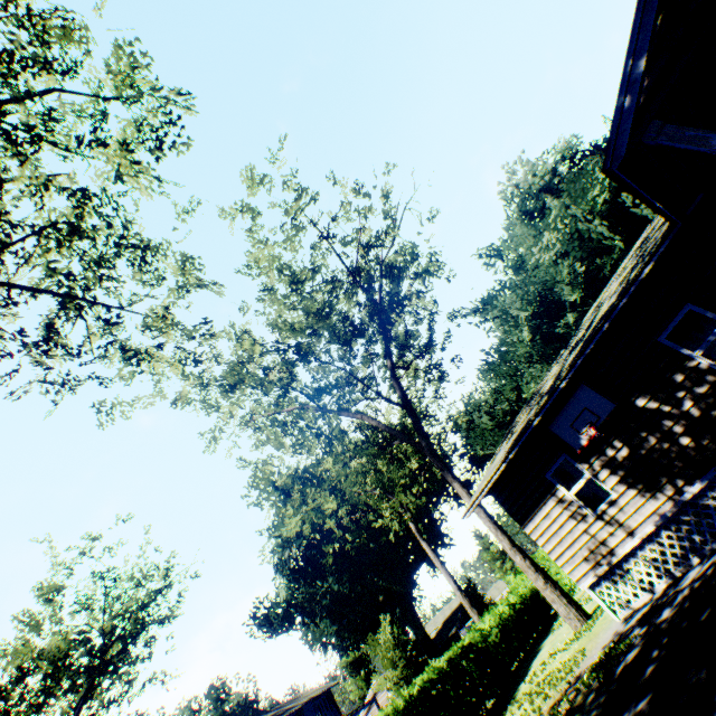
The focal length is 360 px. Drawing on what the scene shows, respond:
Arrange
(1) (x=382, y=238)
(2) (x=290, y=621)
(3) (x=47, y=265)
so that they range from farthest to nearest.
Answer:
(2) (x=290, y=621) > (1) (x=382, y=238) > (3) (x=47, y=265)

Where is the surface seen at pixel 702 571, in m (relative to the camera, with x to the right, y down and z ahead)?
(7.52, 4.66, 7.82)

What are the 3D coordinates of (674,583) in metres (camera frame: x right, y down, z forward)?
(7.66, 5.47, 8.68)

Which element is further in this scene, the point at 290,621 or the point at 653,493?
the point at 290,621

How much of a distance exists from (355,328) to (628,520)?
597 inches

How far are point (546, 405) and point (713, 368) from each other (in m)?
3.53

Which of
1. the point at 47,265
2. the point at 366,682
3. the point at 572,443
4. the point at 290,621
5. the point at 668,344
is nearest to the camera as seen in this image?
the point at 668,344

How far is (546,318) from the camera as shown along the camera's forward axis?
95.8 feet

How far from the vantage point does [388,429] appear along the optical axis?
64.0ft

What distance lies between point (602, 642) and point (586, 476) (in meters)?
4.21

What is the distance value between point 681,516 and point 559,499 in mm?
2814

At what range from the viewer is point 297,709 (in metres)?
36.4

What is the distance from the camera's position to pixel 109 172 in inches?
499

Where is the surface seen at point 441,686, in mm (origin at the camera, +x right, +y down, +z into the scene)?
(3023, 11909, 12984)

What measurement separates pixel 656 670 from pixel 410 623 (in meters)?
47.2

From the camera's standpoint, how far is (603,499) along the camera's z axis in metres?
14.4

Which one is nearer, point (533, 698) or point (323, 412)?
point (533, 698)

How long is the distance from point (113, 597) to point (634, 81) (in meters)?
51.3

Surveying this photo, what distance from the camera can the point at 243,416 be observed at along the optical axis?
2322 cm

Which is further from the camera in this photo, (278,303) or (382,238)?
(382,238)

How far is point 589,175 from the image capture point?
28.9 m

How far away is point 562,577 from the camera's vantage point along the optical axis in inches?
925

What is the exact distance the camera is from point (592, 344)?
351 inches
